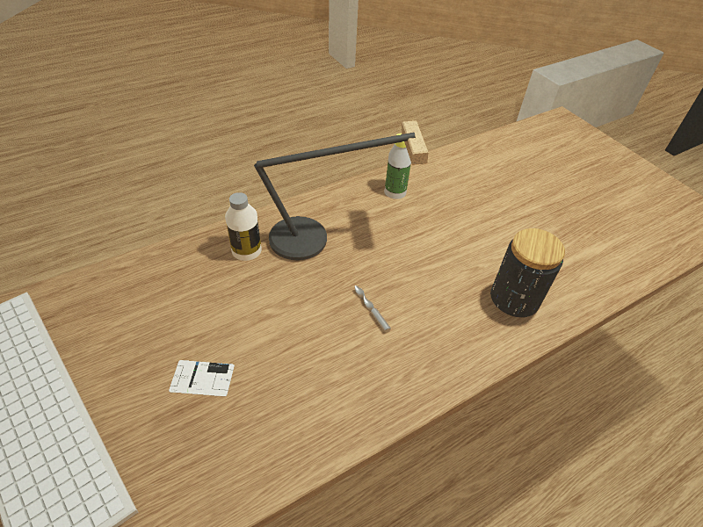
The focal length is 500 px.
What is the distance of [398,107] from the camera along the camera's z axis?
111.91 inches

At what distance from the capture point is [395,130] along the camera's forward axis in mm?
2685

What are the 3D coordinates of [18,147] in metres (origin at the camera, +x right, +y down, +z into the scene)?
(-1.628, -0.570, 2.444)

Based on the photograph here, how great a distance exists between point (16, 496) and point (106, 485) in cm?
10.7

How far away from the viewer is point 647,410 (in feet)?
5.39

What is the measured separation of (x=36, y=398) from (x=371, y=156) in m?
2.03

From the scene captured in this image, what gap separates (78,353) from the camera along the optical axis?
773 millimetres

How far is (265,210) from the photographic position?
1.01 metres

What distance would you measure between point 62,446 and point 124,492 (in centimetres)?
11.1

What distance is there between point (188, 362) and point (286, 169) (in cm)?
175.9

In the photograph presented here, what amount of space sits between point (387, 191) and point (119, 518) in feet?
2.40

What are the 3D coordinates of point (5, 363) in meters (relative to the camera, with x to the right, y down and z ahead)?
(-0.513, 0.148, 0.741)

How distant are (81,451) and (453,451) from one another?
1.14m

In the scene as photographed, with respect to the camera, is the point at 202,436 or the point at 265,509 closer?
the point at 265,509

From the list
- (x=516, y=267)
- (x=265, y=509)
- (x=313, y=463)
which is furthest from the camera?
(x=516, y=267)

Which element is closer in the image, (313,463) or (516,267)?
(313,463)

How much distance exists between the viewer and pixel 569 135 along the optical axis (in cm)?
124.4

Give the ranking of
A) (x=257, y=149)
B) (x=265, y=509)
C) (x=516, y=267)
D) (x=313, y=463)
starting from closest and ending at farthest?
1. (x=265, y=509)
2. (x=313, y=463)
3. (x=516, y=267)
4. (x=257, y=149)

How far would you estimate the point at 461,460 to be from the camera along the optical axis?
1505 mm

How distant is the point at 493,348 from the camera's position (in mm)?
813

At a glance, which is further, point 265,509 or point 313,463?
point 313,463

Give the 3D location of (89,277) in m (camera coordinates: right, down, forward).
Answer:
(-0.459, 0.025, 0.874)

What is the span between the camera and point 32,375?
2.384 feet
